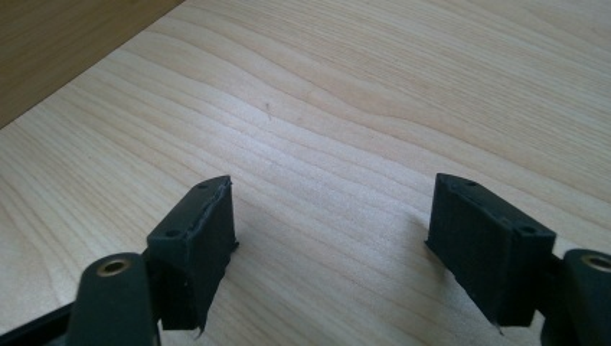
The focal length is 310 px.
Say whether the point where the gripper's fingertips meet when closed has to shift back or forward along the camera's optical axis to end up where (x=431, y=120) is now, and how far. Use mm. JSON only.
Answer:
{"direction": "forward", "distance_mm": 18}

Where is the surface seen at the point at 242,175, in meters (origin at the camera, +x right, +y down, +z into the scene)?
(-0.023, 0.001, 0.118)

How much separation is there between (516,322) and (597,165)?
0.092m

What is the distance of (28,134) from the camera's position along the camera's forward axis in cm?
12.8

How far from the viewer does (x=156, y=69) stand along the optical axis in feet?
0.483

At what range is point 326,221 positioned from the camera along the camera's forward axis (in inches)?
4.28

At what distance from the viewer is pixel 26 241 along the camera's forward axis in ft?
0.345

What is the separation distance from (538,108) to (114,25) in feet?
0.642

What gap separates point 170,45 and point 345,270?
0.446 feet

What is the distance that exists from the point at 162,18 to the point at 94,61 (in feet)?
0.140

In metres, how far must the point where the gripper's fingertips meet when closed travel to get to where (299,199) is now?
0.011

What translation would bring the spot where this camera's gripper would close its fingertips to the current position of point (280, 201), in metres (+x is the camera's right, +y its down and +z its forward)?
(-0.018, 0.004, 0.000)

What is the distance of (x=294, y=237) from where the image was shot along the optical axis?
4.17 inches

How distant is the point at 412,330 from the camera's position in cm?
9.1

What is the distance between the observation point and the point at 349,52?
15.2 centimetres

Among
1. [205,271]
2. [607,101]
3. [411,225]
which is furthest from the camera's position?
[607,101]

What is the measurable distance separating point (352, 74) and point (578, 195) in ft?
0.326

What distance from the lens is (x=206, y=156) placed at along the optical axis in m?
0.122

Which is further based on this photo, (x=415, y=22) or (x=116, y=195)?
(x=415, y=22)

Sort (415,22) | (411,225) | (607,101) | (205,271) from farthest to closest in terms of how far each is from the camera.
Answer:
(415,22) > (607,101) > (411,225) > (205,271)

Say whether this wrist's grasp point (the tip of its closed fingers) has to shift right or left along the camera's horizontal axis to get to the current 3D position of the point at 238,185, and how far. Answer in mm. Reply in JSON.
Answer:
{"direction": "left", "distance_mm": 33}

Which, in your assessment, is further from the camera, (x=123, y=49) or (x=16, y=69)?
(x=123, y=49)

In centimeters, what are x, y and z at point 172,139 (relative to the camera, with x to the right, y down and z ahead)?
(-5.4, -1.4, 12.7)

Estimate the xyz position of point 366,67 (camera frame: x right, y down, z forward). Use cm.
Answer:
(2.9, -5.0, 14.7)

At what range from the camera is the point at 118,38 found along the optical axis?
15.2 cm

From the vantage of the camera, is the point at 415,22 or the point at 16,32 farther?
the point at 415,22

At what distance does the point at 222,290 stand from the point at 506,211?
0.265 feet
